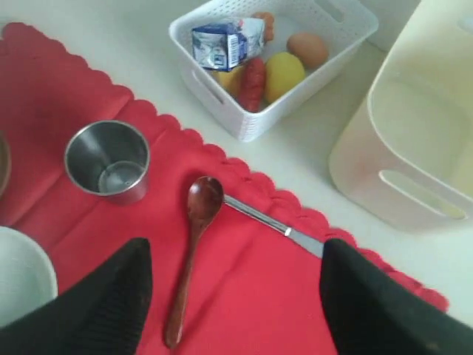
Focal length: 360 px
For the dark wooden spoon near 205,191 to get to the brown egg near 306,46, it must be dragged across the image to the right.
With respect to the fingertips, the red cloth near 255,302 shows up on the right side of the frame.
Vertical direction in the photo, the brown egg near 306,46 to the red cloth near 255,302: down.
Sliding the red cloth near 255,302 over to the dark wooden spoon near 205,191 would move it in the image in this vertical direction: up.
